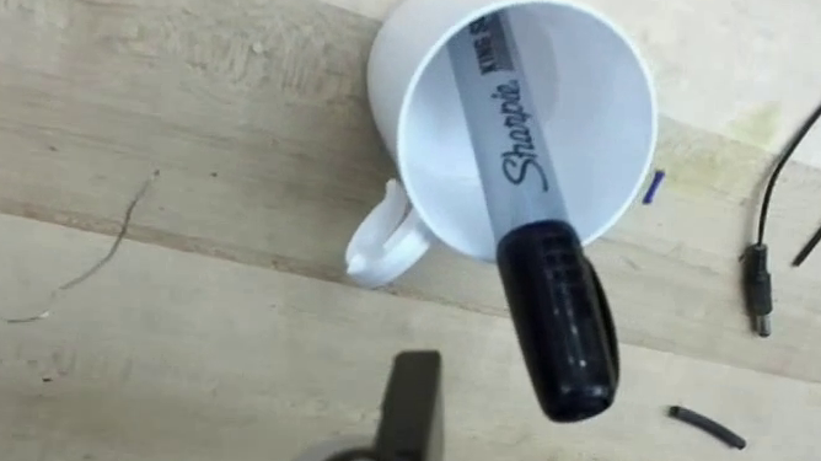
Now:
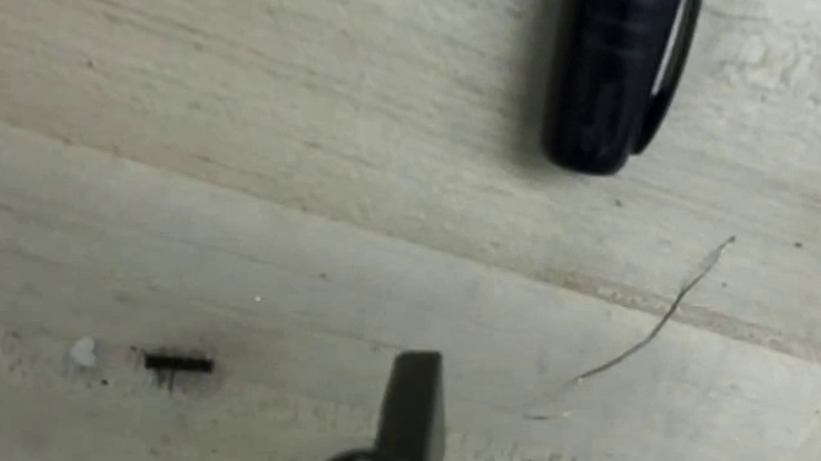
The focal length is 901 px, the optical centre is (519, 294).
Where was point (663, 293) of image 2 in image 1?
[111, 217]
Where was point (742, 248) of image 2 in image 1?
[168, 179]
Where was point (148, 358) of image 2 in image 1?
out of view
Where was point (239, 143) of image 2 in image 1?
out of view
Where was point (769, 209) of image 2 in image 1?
[182, 147]
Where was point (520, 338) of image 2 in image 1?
out of view
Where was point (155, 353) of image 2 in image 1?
out of view
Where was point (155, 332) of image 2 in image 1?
out of view
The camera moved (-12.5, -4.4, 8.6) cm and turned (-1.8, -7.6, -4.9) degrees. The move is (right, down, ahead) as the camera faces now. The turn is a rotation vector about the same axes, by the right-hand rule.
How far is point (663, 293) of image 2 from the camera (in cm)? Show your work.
Match in image 1: (111, 217)
Lens distortion: small
With the camera's turn undone = (111, 217) rotated by (1.8, 7.6, 4.9) degrees = (255, 165)
Disparity in x = 255 - 663 = -408 px
Pixels from centre = 255 - 519 = -264 px
Depth = (focal length * move right - pixels from centre * move ahead) / disparity = (901 * (-12.5) - (-264) * 8.6) / (-408) = (-11262.5 - (-2270.4)) / (-408) = -8992.1 / (-408) = 22.0 cm
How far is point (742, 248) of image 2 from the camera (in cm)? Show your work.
Match in image 1: (168, 179)
Lens distortion: small
With the camera's turn undone = (168, 179) rotated by (1.8, 7.6, 4.9) degrees = (310, 132)
Disparity in x = 310 - 742 = -432 px
Pixels from centre = 310 - 519 = -209 px
Depth = (focal length * move right - pixels from centre * move ahead) / disparity = (901 * (-12.5) - (-209) * 8.6) / (-432) = (-11262.5 - (-1797.4)) / (-432) = -9465.1 / (-432) = 21.9 cm
